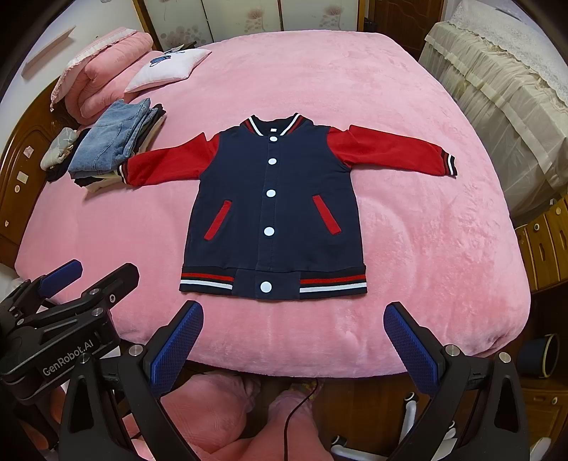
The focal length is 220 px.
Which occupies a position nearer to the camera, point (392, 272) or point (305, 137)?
point (392, 272)

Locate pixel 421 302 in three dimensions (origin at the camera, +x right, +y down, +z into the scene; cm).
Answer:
(24.9, 11.2, 35.0)

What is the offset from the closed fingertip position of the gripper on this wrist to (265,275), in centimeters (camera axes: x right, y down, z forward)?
(-4.7, 2.2, 26.1)

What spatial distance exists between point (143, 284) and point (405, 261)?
0.572m

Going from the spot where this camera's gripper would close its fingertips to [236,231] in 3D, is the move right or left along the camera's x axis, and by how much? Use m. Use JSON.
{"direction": "left", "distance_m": 0.112}

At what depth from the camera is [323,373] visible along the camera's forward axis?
331 millimetres

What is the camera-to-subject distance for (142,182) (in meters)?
0.539

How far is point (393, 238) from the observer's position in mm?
404

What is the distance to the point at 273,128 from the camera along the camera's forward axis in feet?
1.791

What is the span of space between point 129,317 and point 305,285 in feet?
1.355

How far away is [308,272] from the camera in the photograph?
0.387 meters

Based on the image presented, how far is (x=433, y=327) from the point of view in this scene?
32.6 cm

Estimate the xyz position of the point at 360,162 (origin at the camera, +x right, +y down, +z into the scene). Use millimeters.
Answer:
(168, -196, 477)

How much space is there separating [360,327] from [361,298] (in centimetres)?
5.2

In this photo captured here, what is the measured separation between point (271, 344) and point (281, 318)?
53 mm

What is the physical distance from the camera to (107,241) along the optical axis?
1.539 feet

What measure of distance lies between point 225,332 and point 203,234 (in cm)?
20.8

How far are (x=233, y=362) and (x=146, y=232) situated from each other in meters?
0.384

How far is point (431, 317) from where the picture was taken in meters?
0.334

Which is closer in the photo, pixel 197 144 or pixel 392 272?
pixel 392 272

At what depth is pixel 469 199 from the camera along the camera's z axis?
420mm

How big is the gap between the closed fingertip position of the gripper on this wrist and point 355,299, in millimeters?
274

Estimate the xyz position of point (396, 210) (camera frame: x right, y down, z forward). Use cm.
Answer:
(22.7, -7.3, 42.6)

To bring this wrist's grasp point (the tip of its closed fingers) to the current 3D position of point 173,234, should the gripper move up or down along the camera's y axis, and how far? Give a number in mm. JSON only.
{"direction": "up", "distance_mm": 58}
